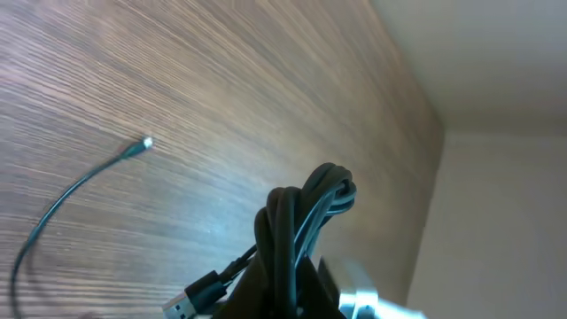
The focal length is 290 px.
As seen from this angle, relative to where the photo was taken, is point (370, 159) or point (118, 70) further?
point (370, 159)

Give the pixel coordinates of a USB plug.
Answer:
(182, 307)

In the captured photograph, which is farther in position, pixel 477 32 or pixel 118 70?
pixel 477 32

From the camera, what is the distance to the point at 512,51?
1.772ft

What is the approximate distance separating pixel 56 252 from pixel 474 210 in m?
0.924

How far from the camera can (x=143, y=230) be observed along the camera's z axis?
274mm

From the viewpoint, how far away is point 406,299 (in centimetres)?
81.8

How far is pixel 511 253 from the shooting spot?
727mm

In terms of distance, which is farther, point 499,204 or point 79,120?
point 499,204

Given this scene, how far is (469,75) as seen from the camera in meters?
0.633

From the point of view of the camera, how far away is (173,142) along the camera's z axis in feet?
0.935

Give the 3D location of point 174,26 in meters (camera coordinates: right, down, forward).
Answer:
(-0.104, -0.128, 0.273)

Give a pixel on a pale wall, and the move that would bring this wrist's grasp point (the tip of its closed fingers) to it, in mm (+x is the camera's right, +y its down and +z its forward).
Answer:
[496,61], offset (430, -233, 478)

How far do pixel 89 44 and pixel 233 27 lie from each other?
147mm

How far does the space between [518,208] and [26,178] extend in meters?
0.977

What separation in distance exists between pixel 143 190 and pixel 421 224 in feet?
2.593

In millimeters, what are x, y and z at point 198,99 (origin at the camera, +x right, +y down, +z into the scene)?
(-89, -63, 299)

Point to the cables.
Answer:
(305, 217)

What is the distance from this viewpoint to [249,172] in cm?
35.9

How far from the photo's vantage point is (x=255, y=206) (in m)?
0.371
